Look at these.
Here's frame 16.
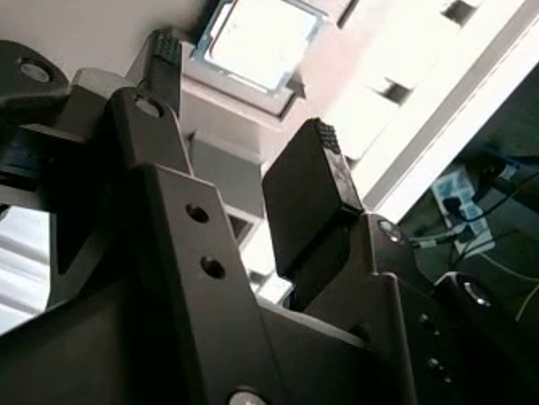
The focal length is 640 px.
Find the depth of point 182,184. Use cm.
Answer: 9.6 cm
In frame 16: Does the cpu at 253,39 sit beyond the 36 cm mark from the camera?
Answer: no
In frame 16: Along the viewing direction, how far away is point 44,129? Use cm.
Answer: 10.8 cm
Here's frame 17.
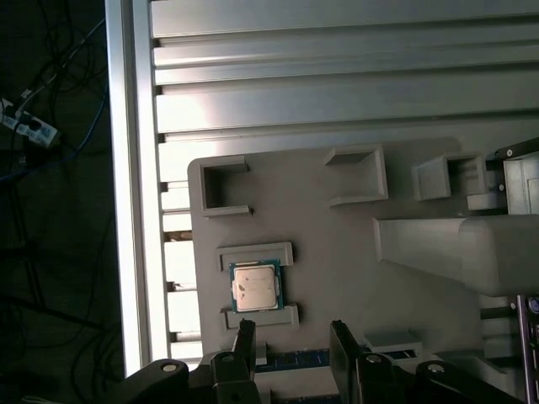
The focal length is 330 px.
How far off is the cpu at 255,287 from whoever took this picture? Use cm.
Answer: 24.5 cm
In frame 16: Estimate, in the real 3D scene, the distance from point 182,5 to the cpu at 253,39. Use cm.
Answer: 3.1 cm
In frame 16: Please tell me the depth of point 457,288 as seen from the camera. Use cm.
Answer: 12.4 cm
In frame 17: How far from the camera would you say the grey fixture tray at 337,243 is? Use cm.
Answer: 26.0 cm
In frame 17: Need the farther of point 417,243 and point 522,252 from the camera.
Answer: point 417,243
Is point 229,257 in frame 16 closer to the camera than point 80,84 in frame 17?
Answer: yes
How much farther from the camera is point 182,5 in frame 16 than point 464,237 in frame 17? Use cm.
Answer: 10.5 cm
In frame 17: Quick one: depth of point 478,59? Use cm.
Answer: 27.4 cm
